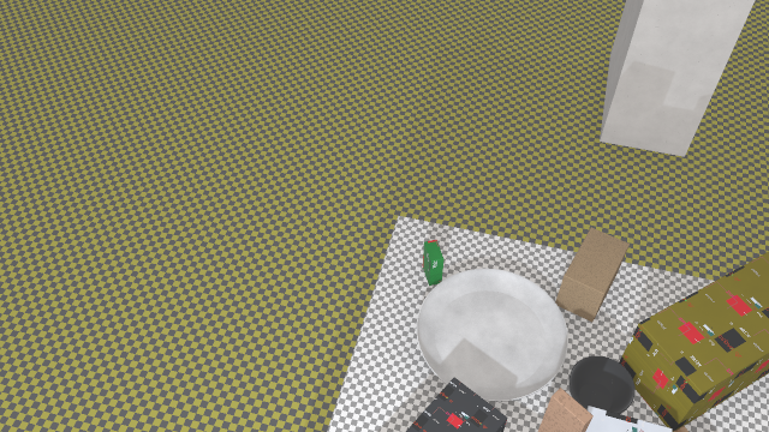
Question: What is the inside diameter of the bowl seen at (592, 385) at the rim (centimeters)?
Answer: 8.3 cm

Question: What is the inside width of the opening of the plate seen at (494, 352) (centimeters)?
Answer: 21.2 cm

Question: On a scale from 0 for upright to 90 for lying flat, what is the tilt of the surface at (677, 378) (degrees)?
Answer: 0 degrees

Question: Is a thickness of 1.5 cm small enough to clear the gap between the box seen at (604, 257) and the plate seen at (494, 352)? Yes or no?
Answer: no

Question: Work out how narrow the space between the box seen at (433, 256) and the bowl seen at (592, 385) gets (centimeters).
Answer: 23.3 cm

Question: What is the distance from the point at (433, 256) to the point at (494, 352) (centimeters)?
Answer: 16.2 cm

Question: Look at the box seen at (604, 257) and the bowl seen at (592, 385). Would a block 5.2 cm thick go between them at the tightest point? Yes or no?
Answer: yes

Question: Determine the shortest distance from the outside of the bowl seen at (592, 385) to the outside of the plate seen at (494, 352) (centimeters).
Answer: 1.9 cm

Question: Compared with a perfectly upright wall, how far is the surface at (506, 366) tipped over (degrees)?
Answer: 90 degrees

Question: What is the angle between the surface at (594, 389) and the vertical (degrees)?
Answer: 89 degrees

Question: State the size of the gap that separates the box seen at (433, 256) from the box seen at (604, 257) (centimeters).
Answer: 17.1 cm

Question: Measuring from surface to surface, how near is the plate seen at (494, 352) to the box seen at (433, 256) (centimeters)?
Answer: 0.8 cm

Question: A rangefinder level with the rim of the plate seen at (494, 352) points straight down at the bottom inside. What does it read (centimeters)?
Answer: 1.9 cm

